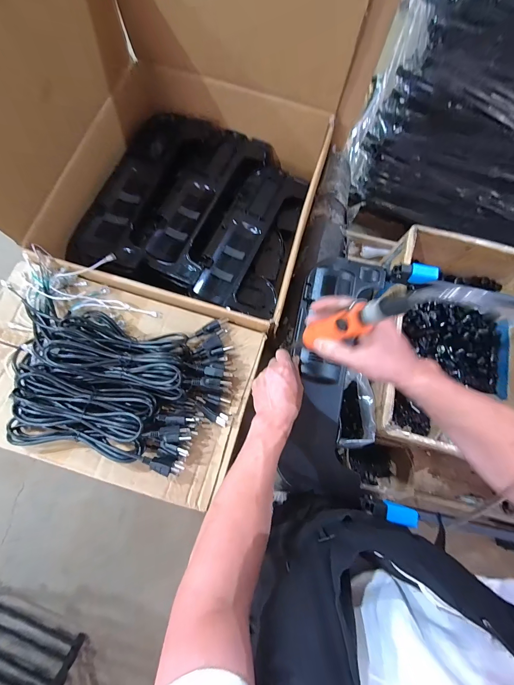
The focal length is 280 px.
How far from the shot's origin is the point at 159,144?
0.731 metres

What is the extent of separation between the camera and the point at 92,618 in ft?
4.000

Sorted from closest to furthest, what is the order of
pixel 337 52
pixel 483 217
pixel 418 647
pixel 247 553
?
pixel 418 647, pixel 247 553, pixel 337 52, pixel 483 217

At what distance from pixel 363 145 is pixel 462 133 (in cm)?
39.3

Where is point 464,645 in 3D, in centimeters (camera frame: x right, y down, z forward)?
(17.1, 25.1, 23.2)

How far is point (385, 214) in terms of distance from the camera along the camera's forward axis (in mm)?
1626

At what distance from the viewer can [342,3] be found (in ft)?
1.636

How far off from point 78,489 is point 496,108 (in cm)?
227.3

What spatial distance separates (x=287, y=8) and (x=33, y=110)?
0.517 meters

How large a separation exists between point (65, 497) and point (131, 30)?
164.7cm

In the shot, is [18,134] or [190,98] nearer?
[18,134]

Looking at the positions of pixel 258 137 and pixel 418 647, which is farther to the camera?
pixel 258 137

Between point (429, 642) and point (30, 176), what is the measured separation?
87.1cm

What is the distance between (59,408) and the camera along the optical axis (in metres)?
0.497

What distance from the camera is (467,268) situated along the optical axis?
805mm

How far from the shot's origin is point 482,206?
1.318 m

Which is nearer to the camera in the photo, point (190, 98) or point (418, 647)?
point (418, 647)

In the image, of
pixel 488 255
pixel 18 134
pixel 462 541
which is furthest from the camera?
pixel 462 541

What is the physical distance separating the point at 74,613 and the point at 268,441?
59.56 inches

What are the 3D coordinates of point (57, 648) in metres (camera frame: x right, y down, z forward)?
(-0.846, 1.297, 1.188)

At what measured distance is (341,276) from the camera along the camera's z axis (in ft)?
1.997

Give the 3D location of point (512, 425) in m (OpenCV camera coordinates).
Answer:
(0.296, 0.096, 0.324)

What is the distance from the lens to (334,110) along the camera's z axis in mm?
660
